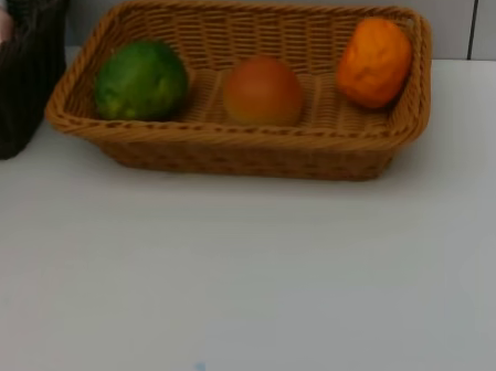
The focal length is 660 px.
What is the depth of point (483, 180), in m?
0.56
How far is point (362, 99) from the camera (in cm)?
58.0
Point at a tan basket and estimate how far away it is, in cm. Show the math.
Pixel: (249, 151)
Endpoints: (59, 82), (429, 96)
Span in the image = √((429 - 59)² + (96 - 82)²) = 370 px
Actual span ≈ 30.1 cm
Distance = focal length · actual span / span in the image = 660 · 30.1 / 370 = 53.7 cm
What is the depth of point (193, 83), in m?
0.65
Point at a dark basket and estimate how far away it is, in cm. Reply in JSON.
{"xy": [28, 88], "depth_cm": 57.4}
